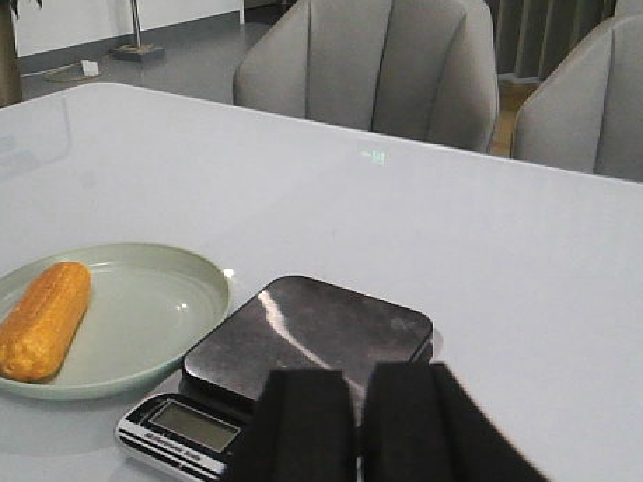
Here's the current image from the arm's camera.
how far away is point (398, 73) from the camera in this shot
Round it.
122 centimeters.
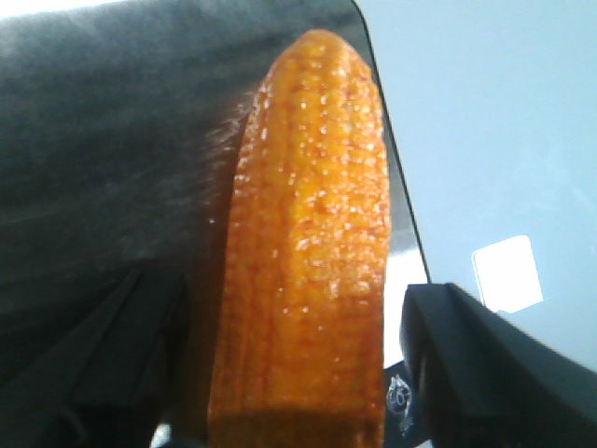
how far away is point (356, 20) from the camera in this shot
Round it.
17 centimeters.
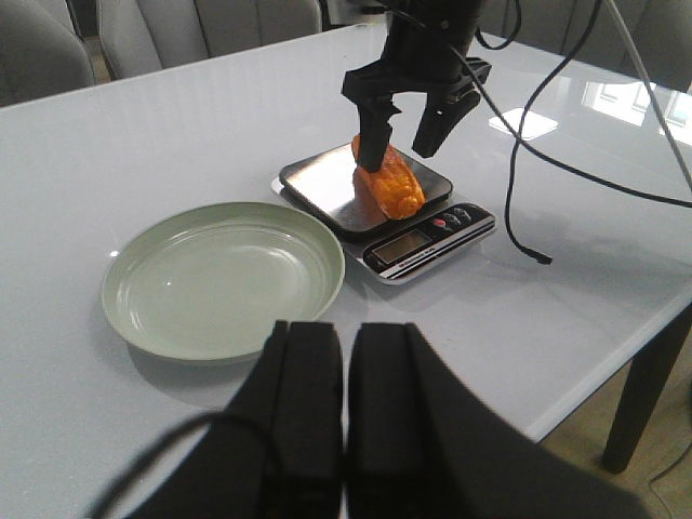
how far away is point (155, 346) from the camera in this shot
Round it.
39 centimeters.
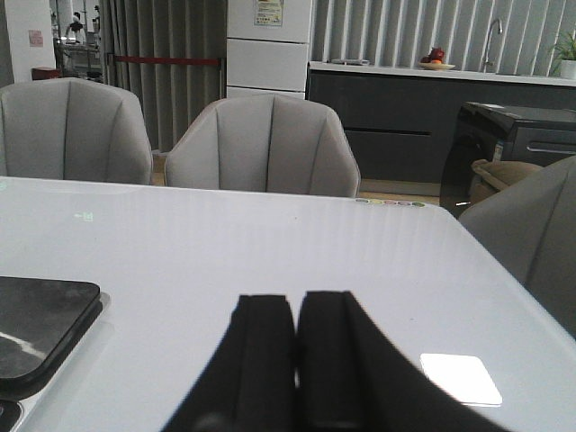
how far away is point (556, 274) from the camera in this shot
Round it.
72 centimeters.
